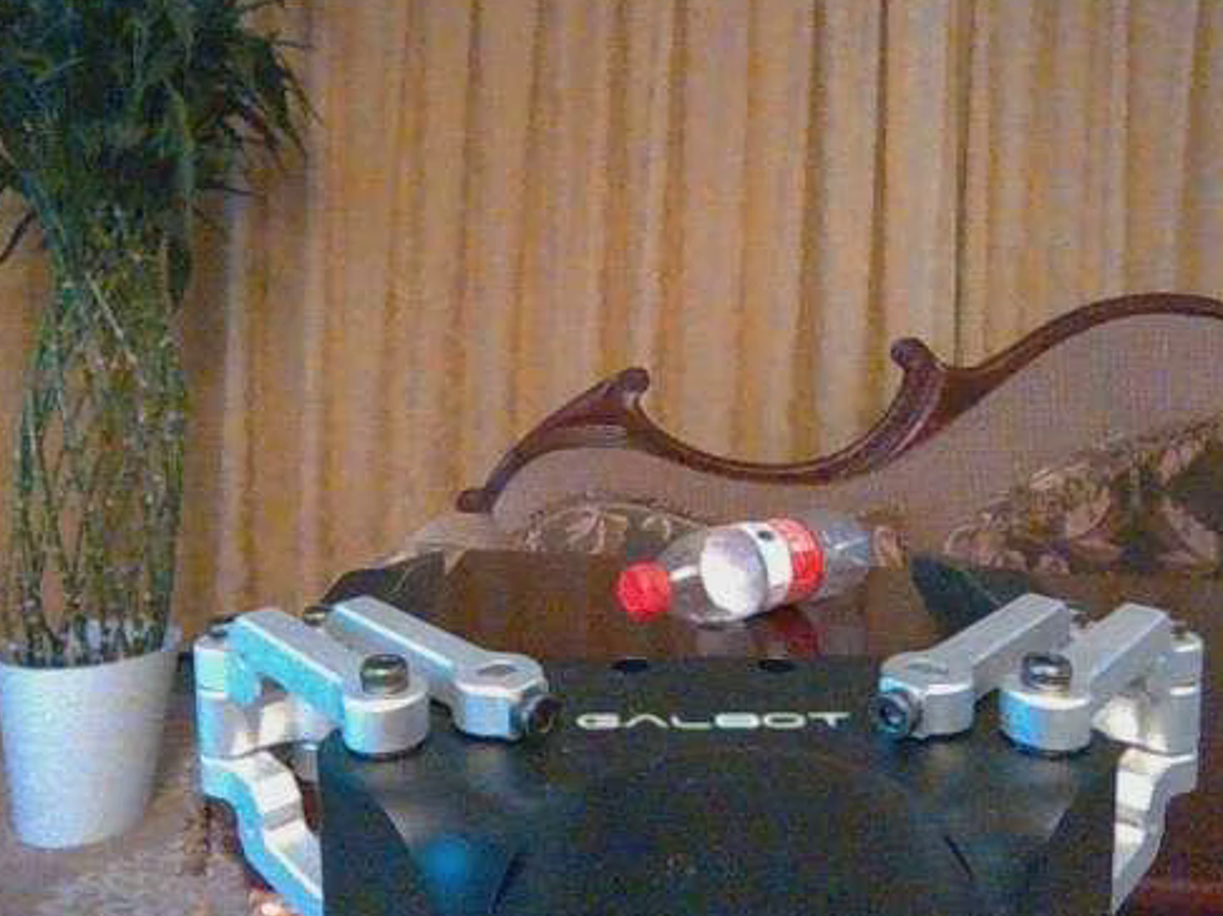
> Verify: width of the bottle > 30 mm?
yes
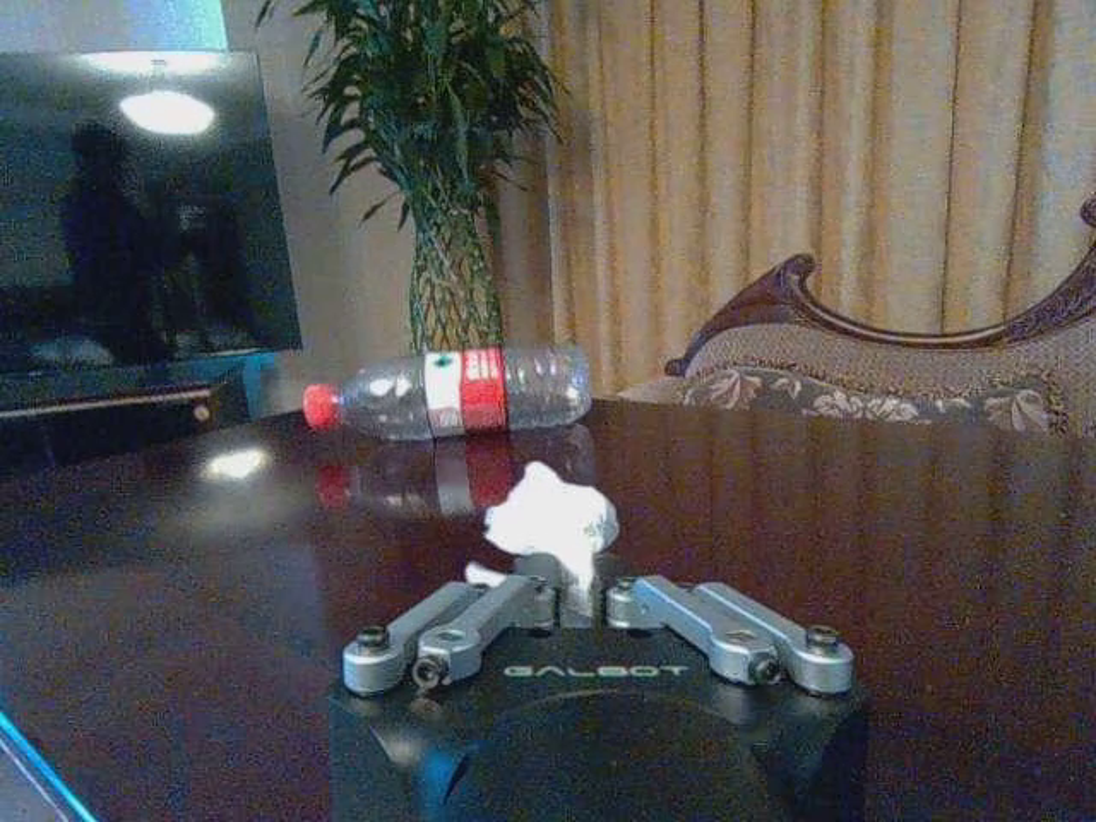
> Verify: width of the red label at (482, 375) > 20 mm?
yes
